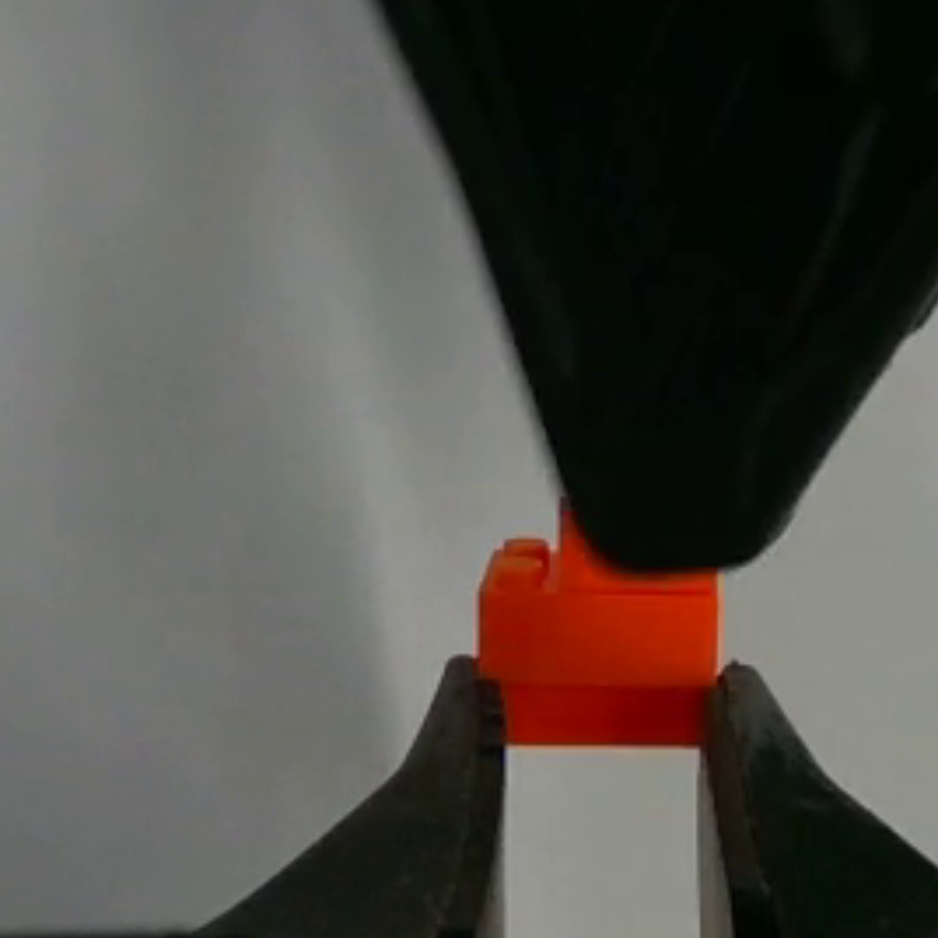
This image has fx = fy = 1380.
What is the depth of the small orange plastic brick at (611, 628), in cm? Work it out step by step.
Real size ~ 2.4 cm
Edges: (481, 628), (719, 628)
Size in pixels = 719 - 481 = 238 px
Distance from the camera = focal length * real size / size in pixels = 1380 * 2.4 / 238 = 13.9 cm
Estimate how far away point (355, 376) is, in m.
0.330
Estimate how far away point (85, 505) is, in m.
0.301
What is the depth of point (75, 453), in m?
0.304
